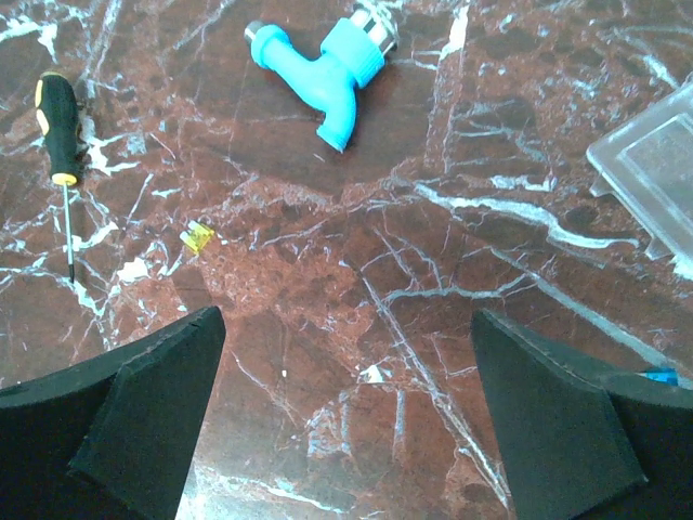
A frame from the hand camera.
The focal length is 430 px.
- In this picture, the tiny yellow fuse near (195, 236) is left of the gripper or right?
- Left
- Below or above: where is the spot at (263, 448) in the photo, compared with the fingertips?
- Below
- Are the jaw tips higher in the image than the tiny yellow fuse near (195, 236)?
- No
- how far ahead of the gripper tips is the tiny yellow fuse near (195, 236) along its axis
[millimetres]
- Around 108 millimetres
